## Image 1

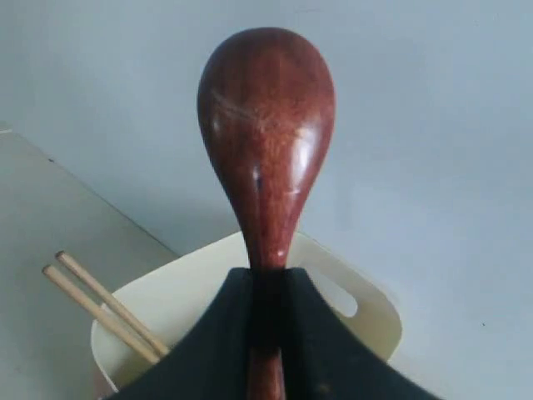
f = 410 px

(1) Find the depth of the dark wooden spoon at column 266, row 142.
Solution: The depth is 4.2 in.
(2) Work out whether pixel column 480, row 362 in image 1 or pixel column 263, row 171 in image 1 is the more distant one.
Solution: The more distant is pixel column 480, row 362 in image 1.
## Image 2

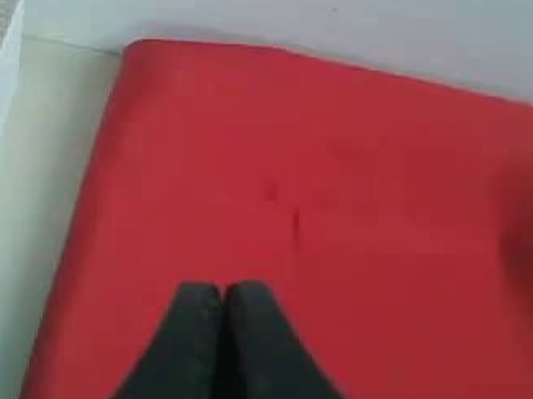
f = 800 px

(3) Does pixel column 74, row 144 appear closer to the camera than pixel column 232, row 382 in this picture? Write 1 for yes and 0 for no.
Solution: 0
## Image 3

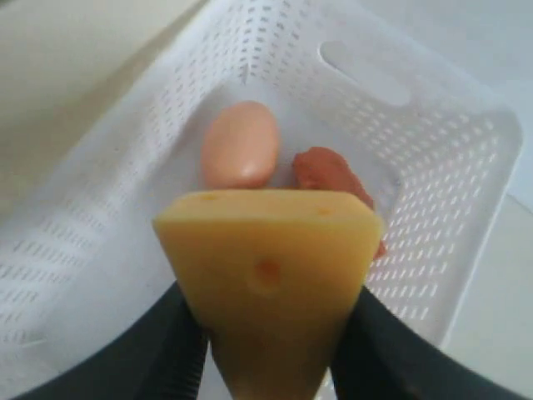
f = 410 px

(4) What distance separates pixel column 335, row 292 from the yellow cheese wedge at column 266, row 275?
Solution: ~0.6 in
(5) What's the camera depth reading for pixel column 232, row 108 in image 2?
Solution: About 22.2 in from the camera.
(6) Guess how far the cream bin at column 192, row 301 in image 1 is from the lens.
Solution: Roughly 15.2 in from the viewpoint.
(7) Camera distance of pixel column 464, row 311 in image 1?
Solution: Approximately 14.4 in.
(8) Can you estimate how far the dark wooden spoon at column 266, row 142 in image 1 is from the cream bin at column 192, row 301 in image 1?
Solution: Best guess: 12.4 in.
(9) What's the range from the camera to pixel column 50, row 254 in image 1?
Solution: Depth: 20.0 in.
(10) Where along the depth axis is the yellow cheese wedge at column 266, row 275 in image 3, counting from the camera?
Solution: Close to 3.2 in.
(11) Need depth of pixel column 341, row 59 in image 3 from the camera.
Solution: Somewhere near 8.7 in.
